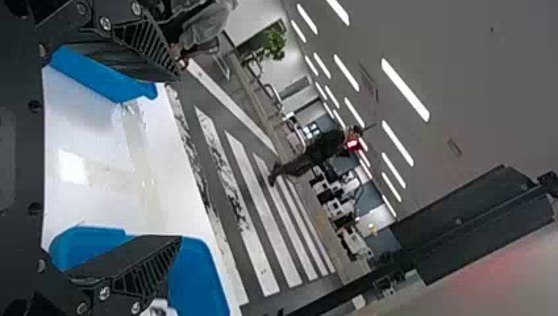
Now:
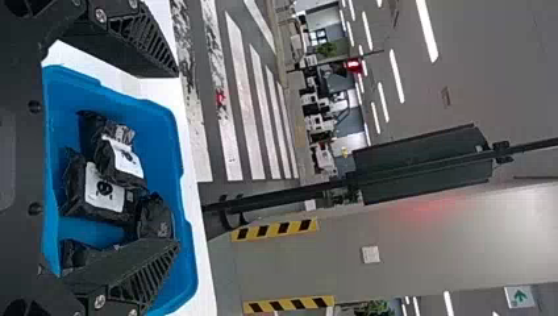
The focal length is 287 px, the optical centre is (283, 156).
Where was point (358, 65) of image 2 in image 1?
[357, 143]
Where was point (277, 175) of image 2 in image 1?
[313, 275]
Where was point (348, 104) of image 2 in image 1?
[359, 181]
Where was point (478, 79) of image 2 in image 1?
[478, 122]
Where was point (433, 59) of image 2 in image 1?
[426, 119]
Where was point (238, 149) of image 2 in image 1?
[267, 257]
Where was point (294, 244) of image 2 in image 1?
out of view
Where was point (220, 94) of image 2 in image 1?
[236, 206]
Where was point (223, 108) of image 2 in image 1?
[242, 219]
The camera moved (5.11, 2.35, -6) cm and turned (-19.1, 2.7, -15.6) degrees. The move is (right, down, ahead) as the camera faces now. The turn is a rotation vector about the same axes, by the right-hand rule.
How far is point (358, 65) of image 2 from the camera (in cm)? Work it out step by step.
Same point in image 1: (357, 143)
Lens distortion: small
Without the rotation = (357, 143) rotated by (19.1, -2.7, 15.6) degrees = (361, 64)
Disparity in x = 361 − 358 = 3 px, too small to triangulate
Depth by eye ≈ 705.9 cm
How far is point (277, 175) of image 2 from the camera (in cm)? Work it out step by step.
Same point in image 1: (313, 275)
Lens distortion: small
Without the rotation = (313, 275) rotated by (19.1, -2.7, 15.6) degrees = (280, 176)
Disparity in x = 280 − 277 = 3 px, too small to triangulate
Depth by eye ≈ 467.5 cm
